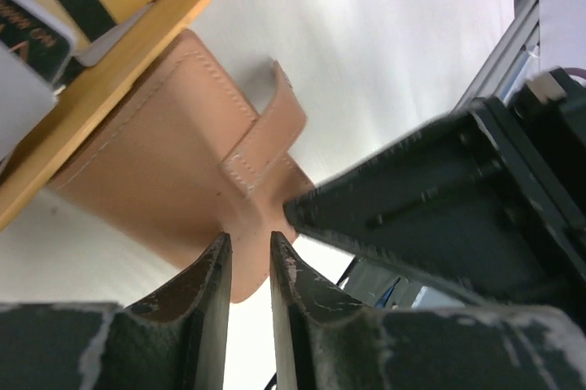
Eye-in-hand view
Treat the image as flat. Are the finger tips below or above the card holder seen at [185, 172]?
below
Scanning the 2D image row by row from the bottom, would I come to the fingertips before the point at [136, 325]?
no
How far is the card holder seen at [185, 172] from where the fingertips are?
~1.6 inches
